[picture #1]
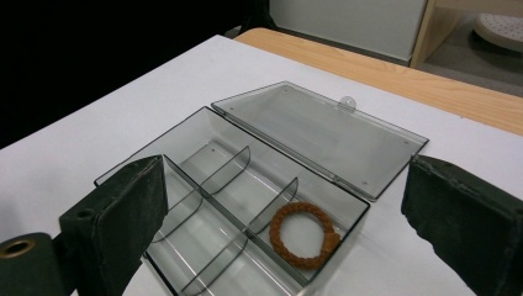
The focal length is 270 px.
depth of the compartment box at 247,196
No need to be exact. 9in
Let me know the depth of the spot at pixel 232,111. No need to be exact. 13in
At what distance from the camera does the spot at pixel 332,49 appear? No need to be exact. 17in
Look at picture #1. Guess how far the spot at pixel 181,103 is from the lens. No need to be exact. 14in
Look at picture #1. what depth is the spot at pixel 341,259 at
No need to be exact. 8in
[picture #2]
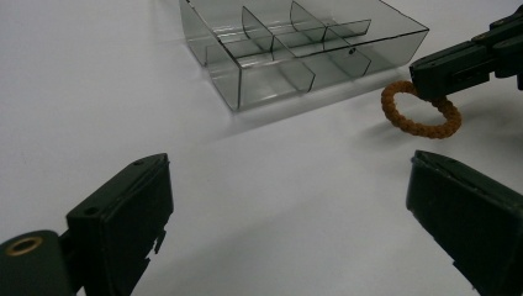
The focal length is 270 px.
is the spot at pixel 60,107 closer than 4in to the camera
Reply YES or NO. NO
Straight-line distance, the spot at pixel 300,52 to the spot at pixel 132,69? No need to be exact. 6in
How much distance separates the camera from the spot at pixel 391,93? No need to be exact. 7in
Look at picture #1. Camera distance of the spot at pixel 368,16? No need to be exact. 49in
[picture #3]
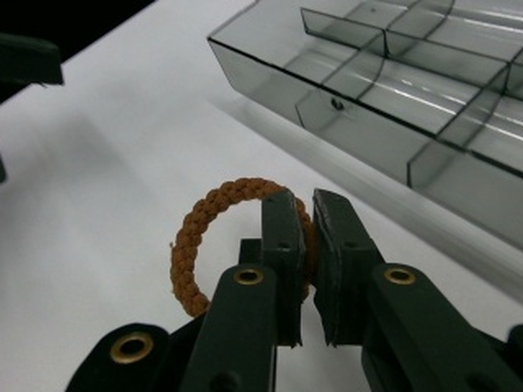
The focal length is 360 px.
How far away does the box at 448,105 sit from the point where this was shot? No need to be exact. 6in
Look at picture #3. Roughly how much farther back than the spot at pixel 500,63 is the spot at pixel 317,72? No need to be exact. 2in
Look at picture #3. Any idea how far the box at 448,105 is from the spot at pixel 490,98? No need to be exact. 1in
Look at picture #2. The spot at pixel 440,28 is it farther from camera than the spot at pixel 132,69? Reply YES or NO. YES
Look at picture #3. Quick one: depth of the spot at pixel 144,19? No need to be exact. 13in
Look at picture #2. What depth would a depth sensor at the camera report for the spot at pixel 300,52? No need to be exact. 10in
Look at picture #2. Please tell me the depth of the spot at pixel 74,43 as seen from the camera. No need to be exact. 9in
